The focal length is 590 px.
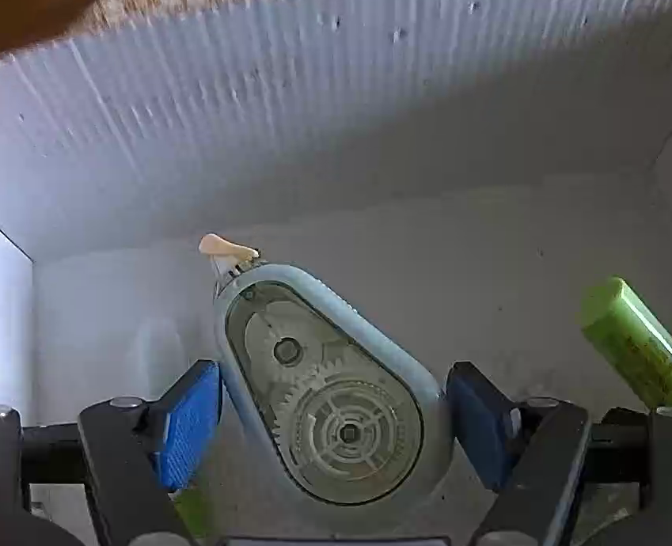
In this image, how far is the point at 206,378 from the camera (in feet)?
0.448

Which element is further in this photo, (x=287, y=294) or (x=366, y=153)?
(x=366, y=153)

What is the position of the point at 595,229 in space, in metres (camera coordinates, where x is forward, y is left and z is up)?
(0.223, -0.105, 0.017)

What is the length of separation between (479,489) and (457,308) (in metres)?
0.066

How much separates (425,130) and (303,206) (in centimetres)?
5.6

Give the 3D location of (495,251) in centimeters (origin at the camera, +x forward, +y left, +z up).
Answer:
(22.1, -6.1, 0.8)

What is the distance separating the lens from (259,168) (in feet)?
0.644

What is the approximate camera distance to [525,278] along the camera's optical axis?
21.7 cm

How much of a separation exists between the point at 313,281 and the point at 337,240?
0.236ft

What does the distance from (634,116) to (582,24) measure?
2.44 inches

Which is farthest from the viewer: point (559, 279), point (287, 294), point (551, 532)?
point (559, 279)

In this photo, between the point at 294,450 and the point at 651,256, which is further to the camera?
the point at 651,256

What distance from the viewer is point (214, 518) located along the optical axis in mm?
184

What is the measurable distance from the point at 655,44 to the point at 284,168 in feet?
0.440

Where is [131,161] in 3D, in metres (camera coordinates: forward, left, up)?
(0.180, 0.065, 0.035)

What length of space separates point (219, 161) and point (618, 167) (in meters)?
0.166

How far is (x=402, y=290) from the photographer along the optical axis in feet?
0.712

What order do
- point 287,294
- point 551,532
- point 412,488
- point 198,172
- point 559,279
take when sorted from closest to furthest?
point 551,532 < point 412,488 < point 287,294 < point 198,172 < point 559,279

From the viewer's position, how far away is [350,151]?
19.6cm

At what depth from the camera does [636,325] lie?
0.426 ft

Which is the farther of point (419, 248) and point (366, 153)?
point (419, 248)

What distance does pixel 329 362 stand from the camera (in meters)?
0.149

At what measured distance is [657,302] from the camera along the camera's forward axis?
209 millimetres
